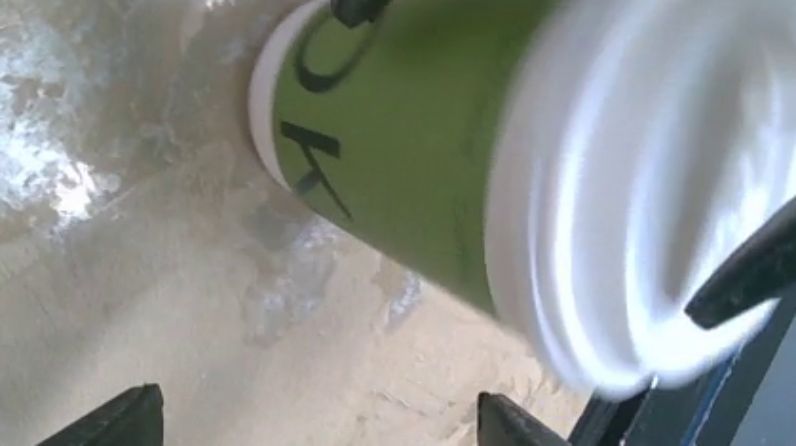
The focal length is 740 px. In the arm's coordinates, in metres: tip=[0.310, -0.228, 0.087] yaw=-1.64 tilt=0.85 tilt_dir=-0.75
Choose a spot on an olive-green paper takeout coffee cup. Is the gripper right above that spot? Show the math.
Olive-green paper takeout coffee cup: at (559, 141)
Where the gripper would land: (169, 323)
Error right in the image: about 0.018 m
Error up in the image: about 0.053 m
Image right, in the arm's axes = (cos(yaw), sin(yaw)) = (cos(-1.64), sin(-1.64)) = (-0.069, -0.998)
Image up, in the arm's axes = (-sin(yaw), cos(yaw)) = (0.998, -0.069)
Move = error right * image right + error up * image up = 0.018 * (-0.069, -0.998) + 0.053 * (0.998, -0.069) = (0.052, -0.022) m
New position = tip + move = (0.310, -0.228) + (0.052, -0.022) = (0.362, -0.250) m
Length of the move = sqrt(0.052^2 + (-0.022)^2) = 0.056 m
Lined up (within 0.02 m)? 0.056 >= 0.02, so no
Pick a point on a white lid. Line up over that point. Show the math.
White lid: at (677, 103)
Where the gripper would land: (169, 323)
Error right in the image: about 0.037 m
Error up in the image: about 0.060 m
Image right, in the arm's axes = (cos(yaw), sin(yaw)) = (cos(-1.64), sin(-1.64)) = (-0.069, -0.998)
Image up, in the arm's axes = (-sin(yaw), cos(yaw)) = (0.998, -0.069)
Move = error right * image right + error up * image up = 0.037 * (-0.069, -0.998) + 0.060 * (0.998, -0.069) = (0.057, -0.041) m
New position = tip + move = (0.310, -0.228) + (0.057, -0.041) = (0.367, -0.269) m
Length of the move = sqrt(0.057^2 + (-0.041)^2) = 0.070 m
Lined up before moving (within 0.02 m)? 0.070 >= 0.02, so no
